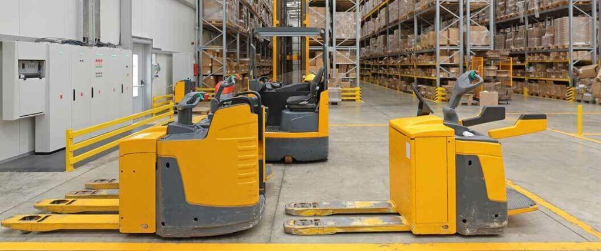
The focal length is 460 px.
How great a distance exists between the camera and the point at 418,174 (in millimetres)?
3412

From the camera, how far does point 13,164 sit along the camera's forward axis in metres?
6.36

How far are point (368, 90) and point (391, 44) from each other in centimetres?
279

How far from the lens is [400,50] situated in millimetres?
20438

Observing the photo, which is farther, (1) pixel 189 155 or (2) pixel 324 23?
(2) pixel 324 23

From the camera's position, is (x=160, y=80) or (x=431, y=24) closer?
(x=160, y=80)

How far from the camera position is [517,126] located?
3.61m

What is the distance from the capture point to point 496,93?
14.9m

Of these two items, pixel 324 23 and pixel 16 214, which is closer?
pixel 16 214

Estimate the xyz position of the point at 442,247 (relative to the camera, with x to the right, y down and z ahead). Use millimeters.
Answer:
(1054, 904, 3410)

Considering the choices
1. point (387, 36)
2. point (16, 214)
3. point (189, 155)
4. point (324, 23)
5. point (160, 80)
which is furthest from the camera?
point (387, 36)

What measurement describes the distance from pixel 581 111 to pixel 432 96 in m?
8.28

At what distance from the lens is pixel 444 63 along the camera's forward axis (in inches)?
628

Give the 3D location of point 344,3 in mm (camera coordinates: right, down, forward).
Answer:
(1835, -5099, 19328)

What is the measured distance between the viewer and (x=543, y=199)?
4738 millimetres

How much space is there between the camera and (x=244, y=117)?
3443 millimetres

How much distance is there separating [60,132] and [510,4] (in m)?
17.2

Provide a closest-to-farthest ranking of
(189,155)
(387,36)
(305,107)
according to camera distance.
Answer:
(189,155)
(305,107)
(387,36)

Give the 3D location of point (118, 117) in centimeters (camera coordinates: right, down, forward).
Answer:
(-373, -17, 941)

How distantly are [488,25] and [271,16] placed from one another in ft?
51.1

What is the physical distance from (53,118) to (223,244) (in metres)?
4.94

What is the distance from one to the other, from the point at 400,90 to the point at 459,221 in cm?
1933

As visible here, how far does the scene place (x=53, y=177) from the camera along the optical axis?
5.70m
